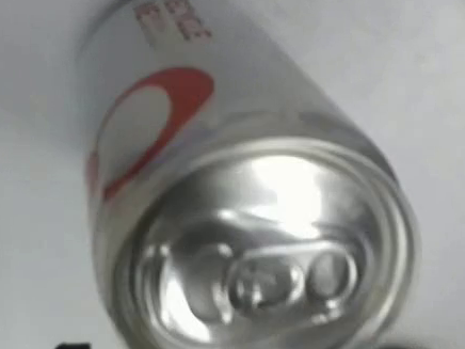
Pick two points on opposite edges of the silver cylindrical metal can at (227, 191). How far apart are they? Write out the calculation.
Actual span ≈ 5.7 cm
Opposite edges: (106, 310), (325, 96)
Span in pixels = sqrt((325 - 106)^2 + (310 - 96)^2) = 306 px
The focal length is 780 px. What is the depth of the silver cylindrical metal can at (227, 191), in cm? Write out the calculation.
Depth = focal length * actual span / span in pixels = 780 * 5.7 / 306 = 14.5 cm
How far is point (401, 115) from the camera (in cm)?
23.7
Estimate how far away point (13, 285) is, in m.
0.252
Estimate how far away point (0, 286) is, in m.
0.252
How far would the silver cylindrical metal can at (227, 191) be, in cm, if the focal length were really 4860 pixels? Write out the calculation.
Depth = focal length * actual span / span in pixels = 4860 * 5.7 / 306 = 90.5 cm
